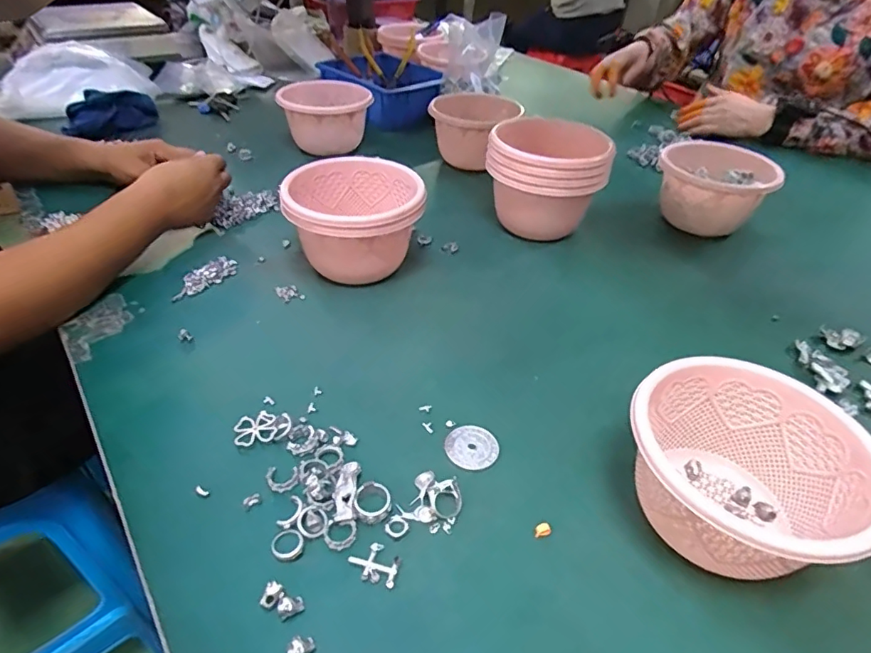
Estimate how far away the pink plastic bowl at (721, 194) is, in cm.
72.0
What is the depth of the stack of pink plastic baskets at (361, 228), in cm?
59.8
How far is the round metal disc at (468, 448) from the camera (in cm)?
42.8
